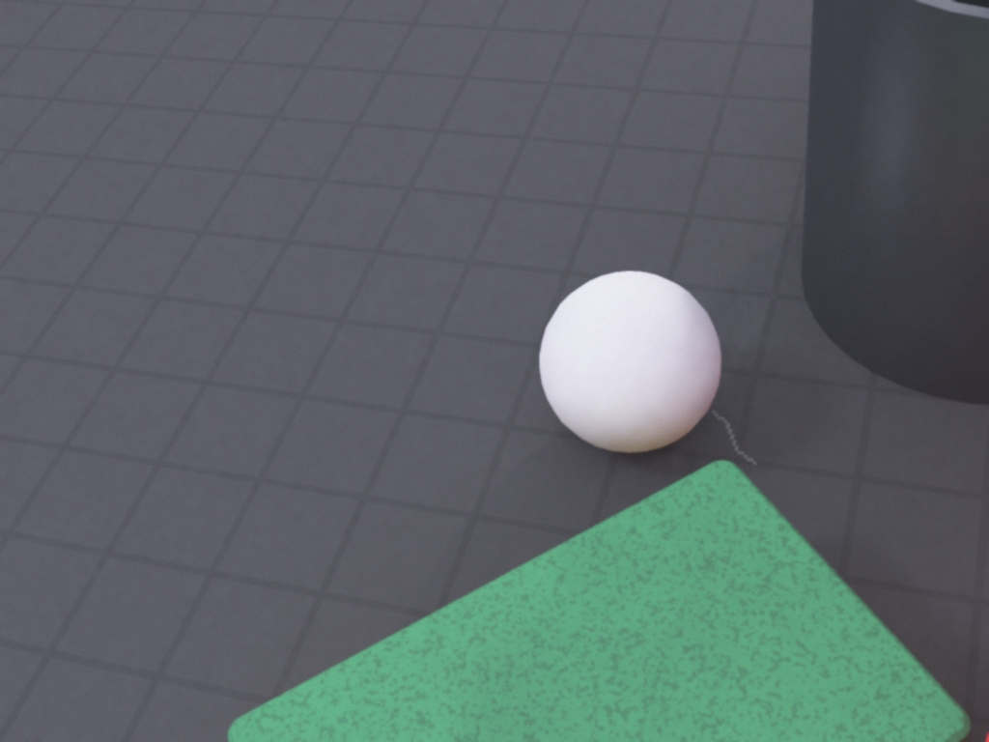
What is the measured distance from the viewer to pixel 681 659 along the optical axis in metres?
0.238

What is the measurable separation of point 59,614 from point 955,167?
0.688 feet

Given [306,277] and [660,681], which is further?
[306,277]

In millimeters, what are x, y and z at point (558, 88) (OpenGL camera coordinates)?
(19, 85, -411)

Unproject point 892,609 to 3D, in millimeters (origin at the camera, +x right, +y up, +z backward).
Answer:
(80, -48, -275)

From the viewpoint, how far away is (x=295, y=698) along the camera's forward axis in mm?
243

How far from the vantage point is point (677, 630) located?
0.242m

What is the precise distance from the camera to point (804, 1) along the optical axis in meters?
0.425

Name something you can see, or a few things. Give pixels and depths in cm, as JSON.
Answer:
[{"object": "ball", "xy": [630, 361], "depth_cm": 28.3}]

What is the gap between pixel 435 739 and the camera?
0.767 feet

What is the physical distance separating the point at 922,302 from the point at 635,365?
6.5 centimetres

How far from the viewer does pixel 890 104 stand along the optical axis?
0.871ft

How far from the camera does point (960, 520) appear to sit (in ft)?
0.943

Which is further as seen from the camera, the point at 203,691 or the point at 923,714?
the point at 203,691

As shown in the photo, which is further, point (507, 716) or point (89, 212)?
point (89, 212)

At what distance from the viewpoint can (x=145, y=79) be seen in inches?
17.45

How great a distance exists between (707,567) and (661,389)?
0.047 metres

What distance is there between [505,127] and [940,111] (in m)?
0.166
